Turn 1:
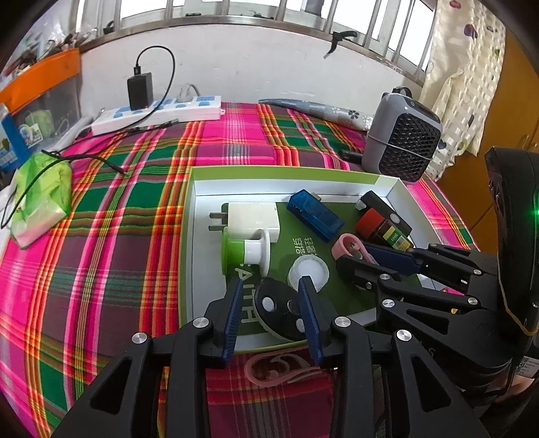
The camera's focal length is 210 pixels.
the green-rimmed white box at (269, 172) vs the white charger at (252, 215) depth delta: 1.1in
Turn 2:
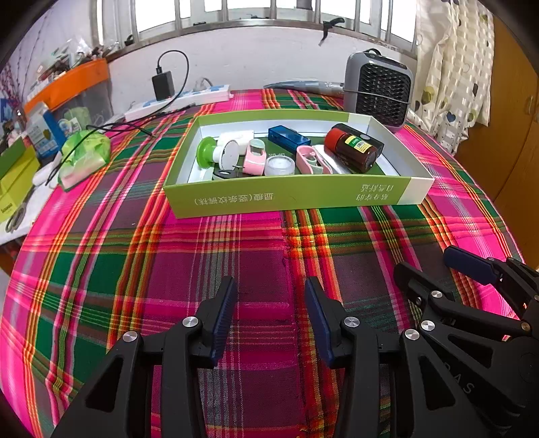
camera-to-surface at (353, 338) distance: 2.7in
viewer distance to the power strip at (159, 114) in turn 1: 10.8in
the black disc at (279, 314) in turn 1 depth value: 4.7in
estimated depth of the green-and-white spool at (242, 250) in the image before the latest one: 5.3in
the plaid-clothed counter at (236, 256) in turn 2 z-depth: 5.5in
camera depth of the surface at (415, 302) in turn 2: 3.7in
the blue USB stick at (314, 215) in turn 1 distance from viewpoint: 7.0in
